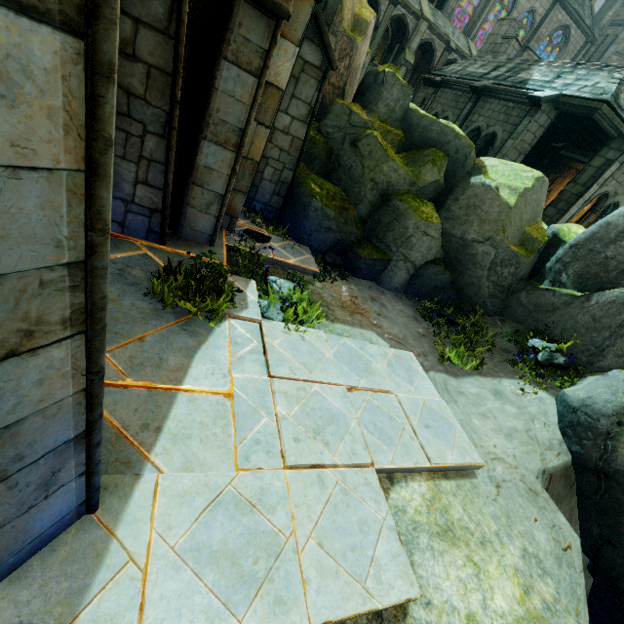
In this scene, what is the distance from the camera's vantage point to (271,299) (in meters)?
5.39

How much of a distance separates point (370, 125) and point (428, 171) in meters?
2.04

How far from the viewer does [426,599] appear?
3.01 metres

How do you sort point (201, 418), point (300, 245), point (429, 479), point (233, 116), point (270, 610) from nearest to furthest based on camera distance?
1. point (270, 610)
2. point (201, 418)
3. point (429, 479)
4. point (233, 116)
5. point (300, 245)

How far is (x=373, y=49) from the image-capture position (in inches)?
966

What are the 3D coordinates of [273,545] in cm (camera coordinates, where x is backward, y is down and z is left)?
(-257, 193, 32)

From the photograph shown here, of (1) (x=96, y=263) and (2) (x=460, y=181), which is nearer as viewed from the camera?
(1) (x=96, y=263)

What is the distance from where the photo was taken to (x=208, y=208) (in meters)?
5.43

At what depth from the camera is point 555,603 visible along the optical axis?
3.60 meters

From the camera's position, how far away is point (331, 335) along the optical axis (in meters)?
5.39

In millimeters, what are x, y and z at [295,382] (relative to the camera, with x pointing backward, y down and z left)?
(-4098, 928, 211)

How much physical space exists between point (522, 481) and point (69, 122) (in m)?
6.50

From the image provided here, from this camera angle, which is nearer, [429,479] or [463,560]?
[463,560]

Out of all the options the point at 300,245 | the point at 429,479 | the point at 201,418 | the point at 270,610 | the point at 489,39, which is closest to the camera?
the point at 270,610

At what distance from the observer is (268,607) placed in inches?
89.0

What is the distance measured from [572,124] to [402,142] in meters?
16.8

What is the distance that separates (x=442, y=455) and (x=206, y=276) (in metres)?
4.26

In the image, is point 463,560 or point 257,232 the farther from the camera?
point 257,232

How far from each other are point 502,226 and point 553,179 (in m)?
21.1

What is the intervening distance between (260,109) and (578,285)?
798 cm

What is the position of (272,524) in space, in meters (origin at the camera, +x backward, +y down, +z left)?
(-2.69, 1.83, 0.34)

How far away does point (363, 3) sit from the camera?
981 cm

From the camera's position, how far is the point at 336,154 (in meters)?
9.07
